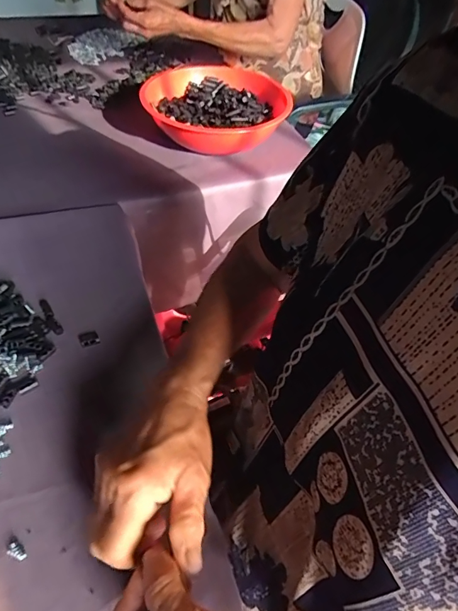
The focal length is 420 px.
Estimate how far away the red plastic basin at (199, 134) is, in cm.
72.2
